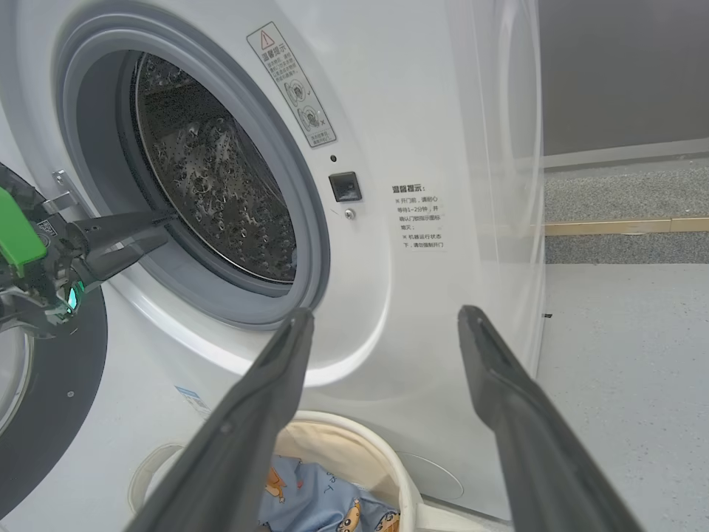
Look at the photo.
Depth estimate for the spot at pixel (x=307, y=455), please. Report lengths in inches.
Depth: 18.4 in.
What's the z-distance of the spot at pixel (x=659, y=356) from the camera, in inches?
The depth is 23.4 in.
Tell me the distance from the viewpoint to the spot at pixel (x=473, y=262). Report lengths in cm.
The depth is 24.7 cm.
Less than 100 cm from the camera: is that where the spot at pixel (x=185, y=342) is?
yes
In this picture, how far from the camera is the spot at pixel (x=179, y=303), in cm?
About 53.7 cm.
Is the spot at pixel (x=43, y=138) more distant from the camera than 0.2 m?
yes
